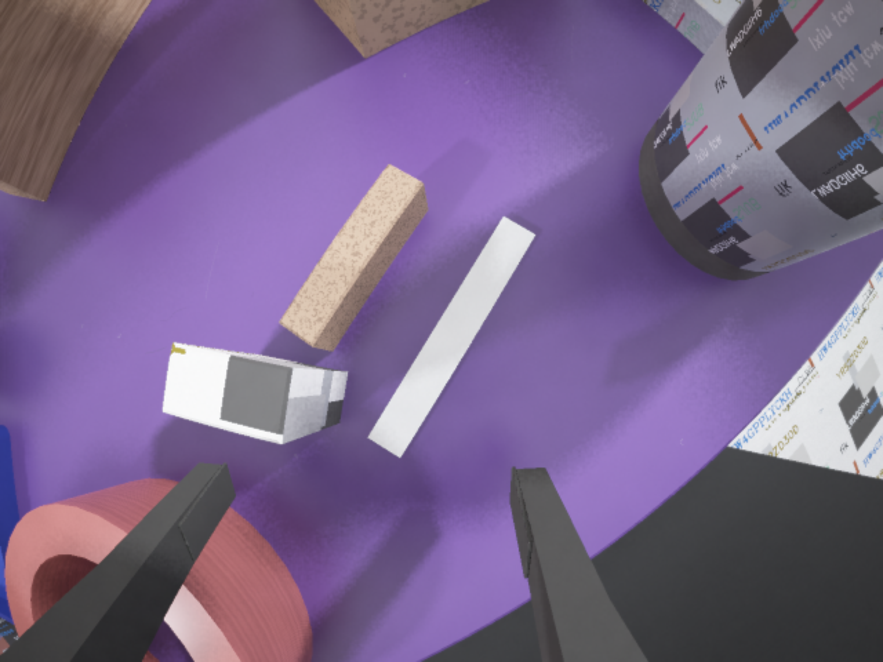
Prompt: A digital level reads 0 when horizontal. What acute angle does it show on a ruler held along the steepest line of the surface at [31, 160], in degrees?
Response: 90

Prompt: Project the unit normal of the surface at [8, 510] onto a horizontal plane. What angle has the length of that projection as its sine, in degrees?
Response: 90

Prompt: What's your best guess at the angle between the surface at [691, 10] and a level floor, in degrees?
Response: 89

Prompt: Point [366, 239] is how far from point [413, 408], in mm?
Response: 52

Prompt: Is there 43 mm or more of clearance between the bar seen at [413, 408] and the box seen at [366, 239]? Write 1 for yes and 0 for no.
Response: 0

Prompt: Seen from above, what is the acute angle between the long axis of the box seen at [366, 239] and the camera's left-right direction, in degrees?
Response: 57

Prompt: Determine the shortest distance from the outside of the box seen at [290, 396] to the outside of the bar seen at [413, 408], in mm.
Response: 10

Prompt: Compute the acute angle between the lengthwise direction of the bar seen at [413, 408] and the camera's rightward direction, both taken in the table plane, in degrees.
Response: 59

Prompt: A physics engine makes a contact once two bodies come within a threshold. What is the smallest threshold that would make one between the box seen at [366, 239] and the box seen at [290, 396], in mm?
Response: 5

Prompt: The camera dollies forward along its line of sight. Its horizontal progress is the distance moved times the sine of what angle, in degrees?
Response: 6

